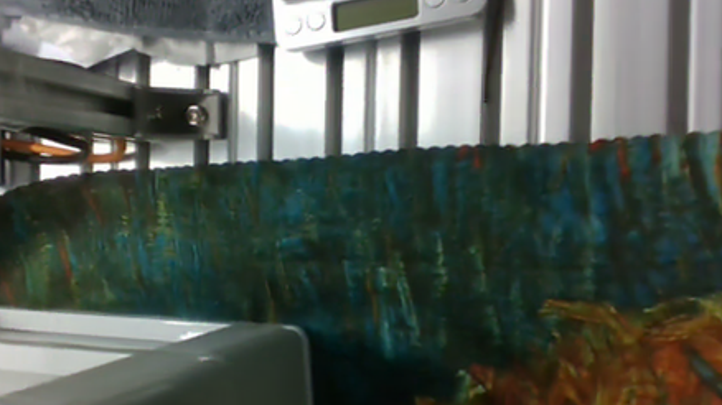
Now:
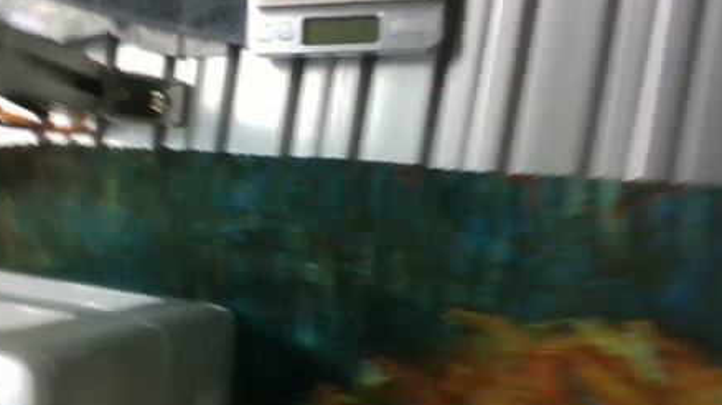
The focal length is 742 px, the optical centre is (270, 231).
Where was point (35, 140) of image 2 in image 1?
[80, 172]
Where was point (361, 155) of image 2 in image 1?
[417, 144]
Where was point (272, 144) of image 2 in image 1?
[320, 145]
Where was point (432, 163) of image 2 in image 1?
[498, 141]
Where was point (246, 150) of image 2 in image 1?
[292, 155]
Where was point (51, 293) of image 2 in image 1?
[115, 331]
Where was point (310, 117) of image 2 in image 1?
[357, 112]
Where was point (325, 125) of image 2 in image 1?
[374, 118]
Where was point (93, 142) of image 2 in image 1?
[136, 166]
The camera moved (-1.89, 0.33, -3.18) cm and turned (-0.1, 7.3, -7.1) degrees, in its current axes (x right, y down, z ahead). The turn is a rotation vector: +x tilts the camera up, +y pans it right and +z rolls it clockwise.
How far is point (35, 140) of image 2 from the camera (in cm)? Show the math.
Same point in image 1: (80, 172)
Lens distortion: small
Corrected for the turn = (80, 172) rotated by (0.1, -7.3, 7.1) degrees = (-15, 138)
Shift in x = -15 − 35 = -50 px
Pixels from centre = -15 − 270 = -285 px
Depth = (focal length × move right − pixels from centre × move ahead) ÷ shift = (742 × (-1.89) − (-285) × (-3.18)) ÷ (-50) = (-1402.38 − 906.3) ÷ (-50) = -2308.68 ÷ (-50) = 46.2 cm
